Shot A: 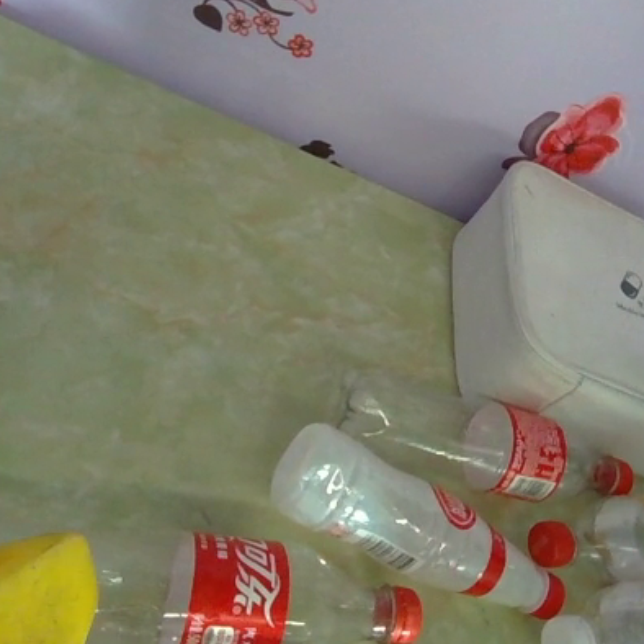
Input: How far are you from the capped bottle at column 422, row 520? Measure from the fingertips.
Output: 0.283 m
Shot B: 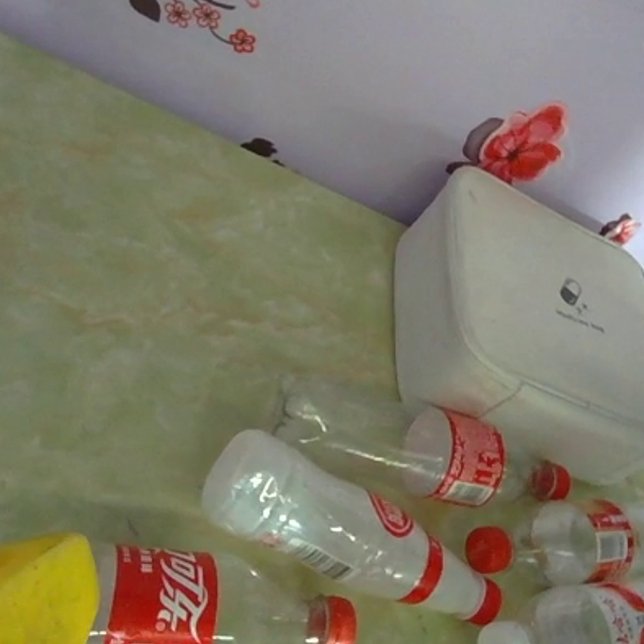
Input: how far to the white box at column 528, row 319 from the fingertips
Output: 0.417 m
